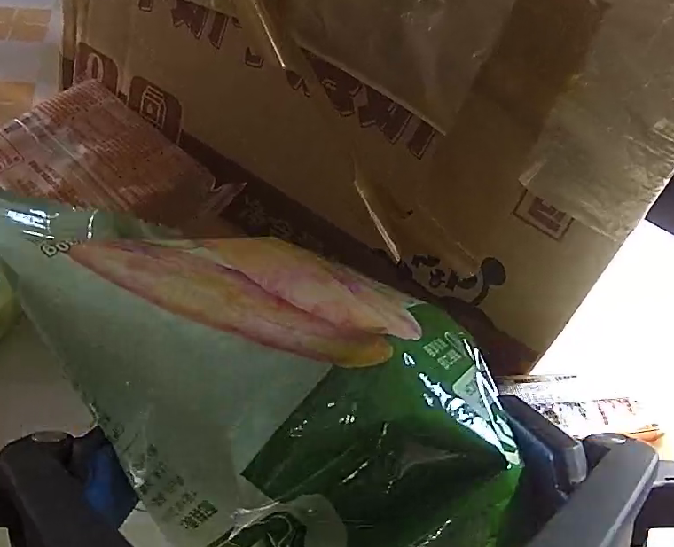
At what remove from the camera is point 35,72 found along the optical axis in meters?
0.371

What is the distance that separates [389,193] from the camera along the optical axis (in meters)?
0.254

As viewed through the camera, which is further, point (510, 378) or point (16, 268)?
point (510, 378)

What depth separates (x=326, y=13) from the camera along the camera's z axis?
0.741 ft

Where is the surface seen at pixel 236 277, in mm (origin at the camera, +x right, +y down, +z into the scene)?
(-17, 1, 109)

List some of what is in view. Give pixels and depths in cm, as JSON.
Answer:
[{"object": "crinkled green plastic snack bag", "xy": [333, 386], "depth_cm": 10.1}]

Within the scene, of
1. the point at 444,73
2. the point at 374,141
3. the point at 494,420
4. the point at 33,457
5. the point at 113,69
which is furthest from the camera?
the point at 113,69

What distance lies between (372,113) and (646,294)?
0.241 m

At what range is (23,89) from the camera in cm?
35.5

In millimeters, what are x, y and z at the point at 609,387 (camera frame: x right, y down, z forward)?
(115, 49, 261)

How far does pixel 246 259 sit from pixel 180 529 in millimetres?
48

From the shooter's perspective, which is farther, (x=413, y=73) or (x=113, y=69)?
(x=113, y=69)

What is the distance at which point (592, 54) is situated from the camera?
186mm

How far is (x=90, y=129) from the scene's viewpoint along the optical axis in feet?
0.870

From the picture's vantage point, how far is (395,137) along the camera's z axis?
239 millimetres

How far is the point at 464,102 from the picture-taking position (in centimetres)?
21.6

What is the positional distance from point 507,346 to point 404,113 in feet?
0.333

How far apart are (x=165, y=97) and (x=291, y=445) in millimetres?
232
